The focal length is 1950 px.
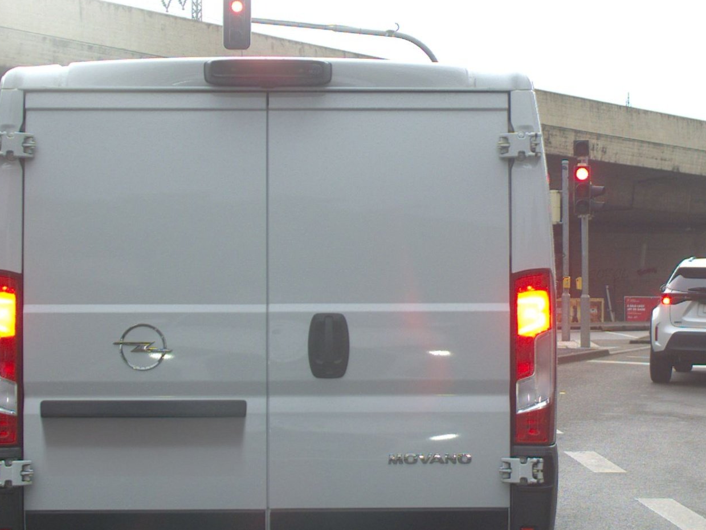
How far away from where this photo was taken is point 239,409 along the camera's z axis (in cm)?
671

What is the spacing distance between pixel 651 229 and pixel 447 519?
66.2 m

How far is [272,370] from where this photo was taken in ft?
21.9

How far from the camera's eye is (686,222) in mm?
72183

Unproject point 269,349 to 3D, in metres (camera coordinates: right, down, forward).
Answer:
(-0.29, 0.29, 6.68)

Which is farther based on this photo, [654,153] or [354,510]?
[654,153]

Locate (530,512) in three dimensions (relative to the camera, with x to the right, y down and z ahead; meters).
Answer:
(0.61, 0.84, 6.65)

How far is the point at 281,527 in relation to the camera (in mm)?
6670

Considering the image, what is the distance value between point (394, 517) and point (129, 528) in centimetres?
91

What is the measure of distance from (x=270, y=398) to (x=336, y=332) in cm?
32

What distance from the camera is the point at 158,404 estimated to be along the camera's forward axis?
6701 millimetres

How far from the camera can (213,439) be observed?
22.0 feet

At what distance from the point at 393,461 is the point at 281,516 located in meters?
0.42

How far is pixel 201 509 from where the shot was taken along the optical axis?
6.67 m

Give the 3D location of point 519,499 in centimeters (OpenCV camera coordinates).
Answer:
(57, 79, 666)

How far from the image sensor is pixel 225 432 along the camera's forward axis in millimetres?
6661

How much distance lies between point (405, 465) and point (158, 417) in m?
0.86

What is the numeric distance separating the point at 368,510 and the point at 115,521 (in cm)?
86

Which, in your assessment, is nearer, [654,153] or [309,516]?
[309,516]

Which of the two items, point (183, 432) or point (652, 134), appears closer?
point (183, 432)

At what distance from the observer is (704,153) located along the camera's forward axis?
60.6 metres
